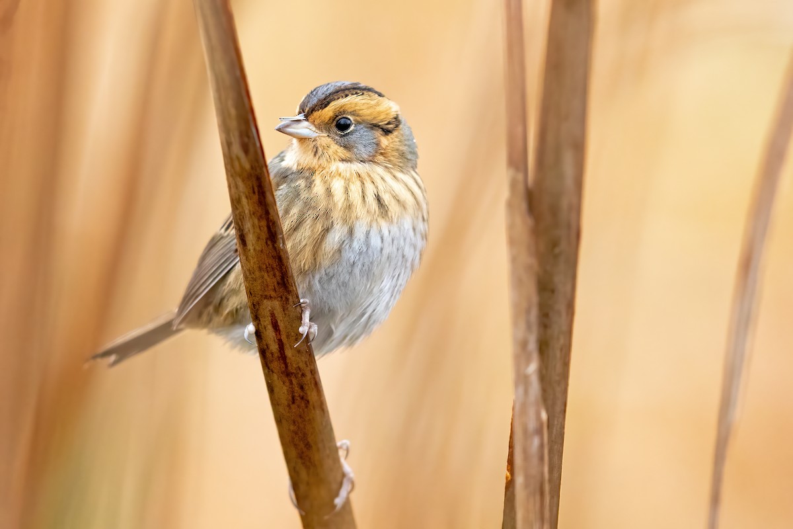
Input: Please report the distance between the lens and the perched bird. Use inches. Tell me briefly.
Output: Measured from the camera, the perched bird is 11.1 inches away.
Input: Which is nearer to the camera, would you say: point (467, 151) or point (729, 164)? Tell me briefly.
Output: Measured from the camera, the closer of point (467, 151) and point (729, 164) is point (467, 151).
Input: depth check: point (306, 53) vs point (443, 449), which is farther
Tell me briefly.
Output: Between point (306, 53) and point (443, 449), the one lying at greater depth is point (306, 53).
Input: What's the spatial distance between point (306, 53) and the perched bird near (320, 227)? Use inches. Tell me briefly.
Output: The perched bird near (320, 227) lies at a distance from point (306, 53) of about 4.6 inches.
